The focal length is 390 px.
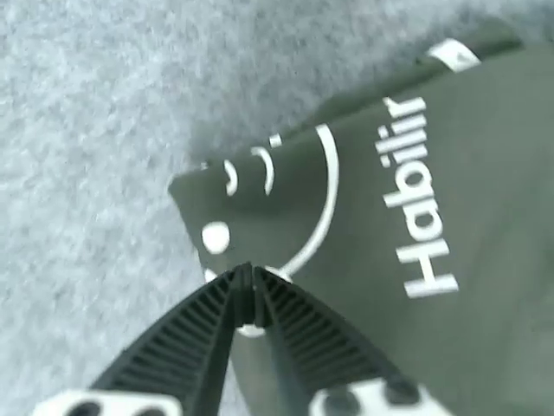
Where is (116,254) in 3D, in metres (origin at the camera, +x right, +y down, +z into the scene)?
(-0.076, 0.022, 0.187)

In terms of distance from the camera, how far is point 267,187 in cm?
16.7

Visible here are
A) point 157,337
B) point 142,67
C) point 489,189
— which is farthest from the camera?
point 142,67

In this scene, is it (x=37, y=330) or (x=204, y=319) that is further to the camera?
(x=37, y=330)

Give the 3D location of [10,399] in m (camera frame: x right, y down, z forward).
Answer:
(-0.134, 0.096, 0.196)

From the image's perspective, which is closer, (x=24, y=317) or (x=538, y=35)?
(x=538, y=35)

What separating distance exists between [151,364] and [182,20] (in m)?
0.15

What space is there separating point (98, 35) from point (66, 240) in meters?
0.10

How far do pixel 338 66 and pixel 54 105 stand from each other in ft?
0.43

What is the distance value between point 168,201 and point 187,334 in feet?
0.33

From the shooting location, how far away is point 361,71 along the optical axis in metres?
0.17

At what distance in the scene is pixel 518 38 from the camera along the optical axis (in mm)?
164

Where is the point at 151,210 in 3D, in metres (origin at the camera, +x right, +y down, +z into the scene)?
(-0.058, 0.001, 0.185)

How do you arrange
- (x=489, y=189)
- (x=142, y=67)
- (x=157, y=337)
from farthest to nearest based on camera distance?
(x=142, y=67) → (x=489, y=189) → (x=157, y=337)

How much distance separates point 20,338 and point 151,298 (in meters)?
0.07

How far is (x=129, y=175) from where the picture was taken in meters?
0.18

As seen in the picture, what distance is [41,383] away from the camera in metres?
0.19

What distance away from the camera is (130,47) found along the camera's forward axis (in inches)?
7.06

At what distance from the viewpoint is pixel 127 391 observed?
7.7cm

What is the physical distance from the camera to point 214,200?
0.17 m

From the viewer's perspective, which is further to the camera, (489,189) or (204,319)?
(489,189)

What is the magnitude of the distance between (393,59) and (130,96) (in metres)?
0.12

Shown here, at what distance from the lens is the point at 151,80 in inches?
7.09
